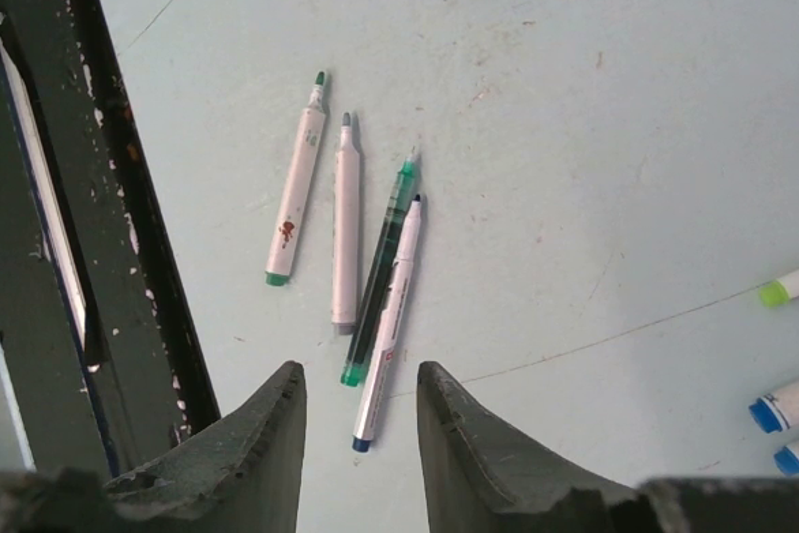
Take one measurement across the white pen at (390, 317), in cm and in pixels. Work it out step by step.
Physical size ≈ 13.2 cm
Endpoints: (360, 452), (418, 195)
Size in the image = √((418 − 360)² + (452 − 195)²) = 263 px
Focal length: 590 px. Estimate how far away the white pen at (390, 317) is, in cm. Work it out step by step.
Depth = focal length × physical size ÷ size in the image = 590 × 13.2 ÷ 263 = 29.6 cm
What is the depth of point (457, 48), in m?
0.284
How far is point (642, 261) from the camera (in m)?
0.262
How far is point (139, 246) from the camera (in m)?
0.345
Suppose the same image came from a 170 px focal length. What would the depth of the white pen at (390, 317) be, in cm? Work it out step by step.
Depth = focal length × physical size ÷ size in the image = 170 × 13.2 ÷ 263 = 8.5 cm
